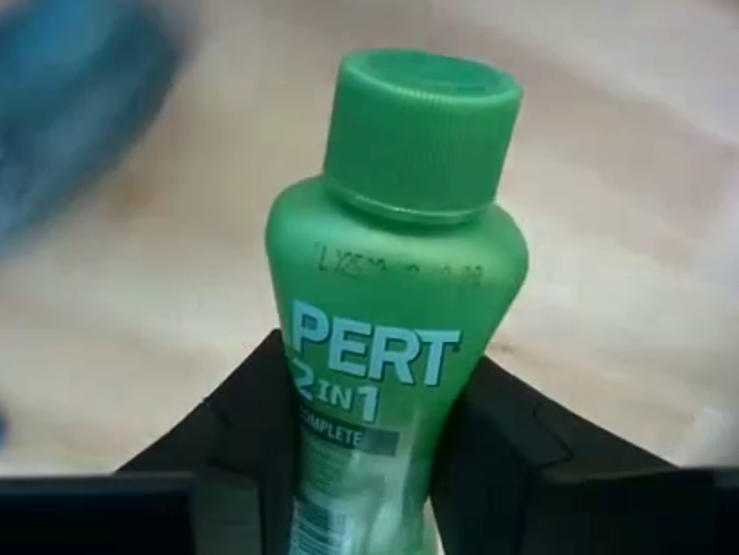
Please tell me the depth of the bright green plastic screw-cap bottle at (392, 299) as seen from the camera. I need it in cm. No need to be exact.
7
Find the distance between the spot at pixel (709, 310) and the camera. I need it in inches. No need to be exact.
9
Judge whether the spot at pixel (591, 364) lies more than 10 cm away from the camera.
Yes
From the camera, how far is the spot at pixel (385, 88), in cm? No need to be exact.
6
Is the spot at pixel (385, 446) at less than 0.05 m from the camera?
No
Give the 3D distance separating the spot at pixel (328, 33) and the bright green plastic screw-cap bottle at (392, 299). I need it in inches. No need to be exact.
5
